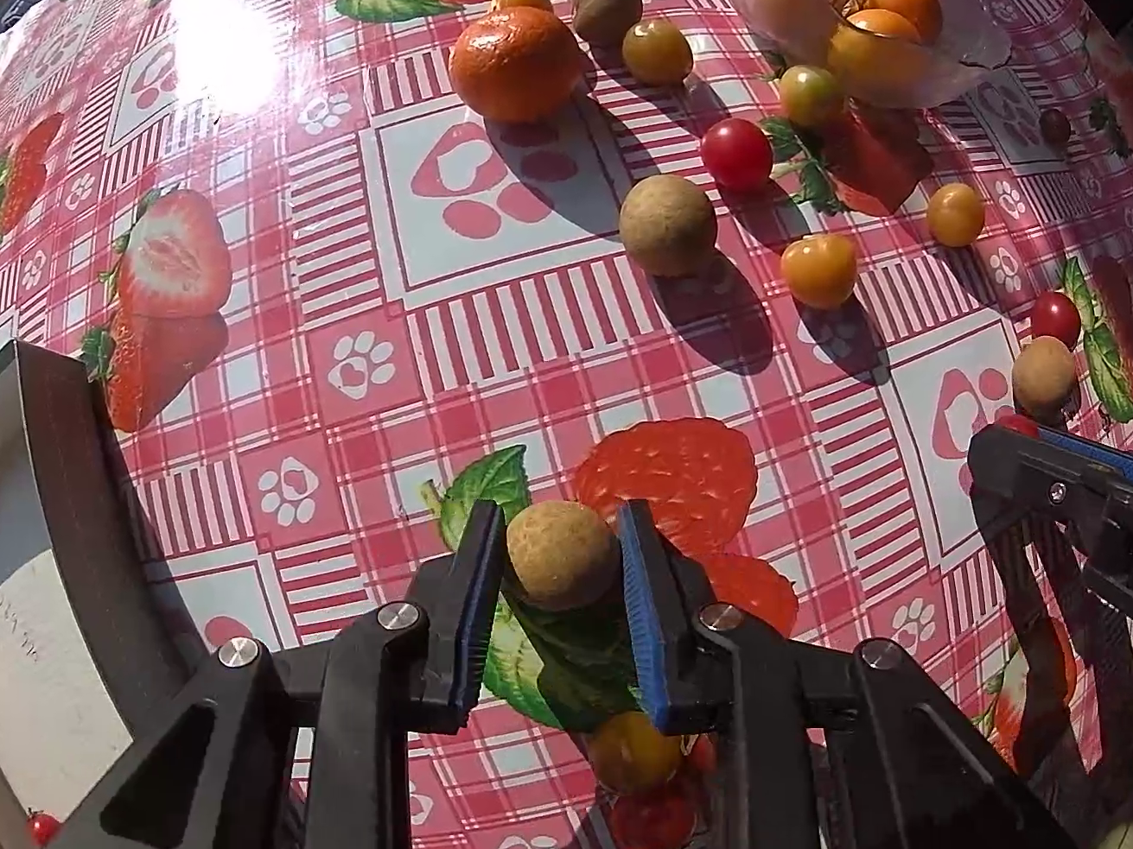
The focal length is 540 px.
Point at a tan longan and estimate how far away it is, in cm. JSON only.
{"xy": [562, 555], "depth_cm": 10.5}
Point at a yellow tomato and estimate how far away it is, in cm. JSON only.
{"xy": [633, 750], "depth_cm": 10.2}
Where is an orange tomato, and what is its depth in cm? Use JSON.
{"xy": [818, 270], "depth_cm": 12.6}
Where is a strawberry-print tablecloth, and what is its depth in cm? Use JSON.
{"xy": [298, 273], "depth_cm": 14.2}
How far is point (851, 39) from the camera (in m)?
0.122
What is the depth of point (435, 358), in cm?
13.7
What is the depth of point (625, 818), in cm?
10.0
